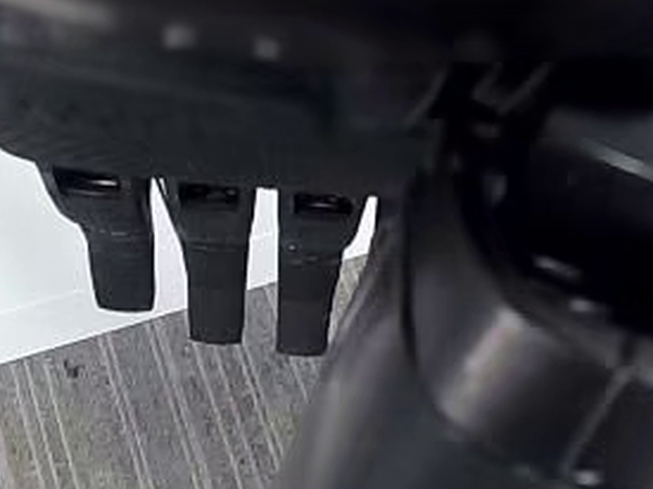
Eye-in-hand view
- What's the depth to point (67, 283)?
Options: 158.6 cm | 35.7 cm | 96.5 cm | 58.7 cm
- 58.7 cm
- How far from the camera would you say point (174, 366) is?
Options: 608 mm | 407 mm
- 608 mm
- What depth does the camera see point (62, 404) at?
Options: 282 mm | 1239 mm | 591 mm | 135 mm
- 591 mm
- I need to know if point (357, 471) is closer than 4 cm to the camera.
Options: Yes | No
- No
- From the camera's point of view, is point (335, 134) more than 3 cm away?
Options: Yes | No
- Yes
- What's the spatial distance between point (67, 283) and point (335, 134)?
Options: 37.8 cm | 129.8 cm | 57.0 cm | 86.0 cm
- 57.0 cm
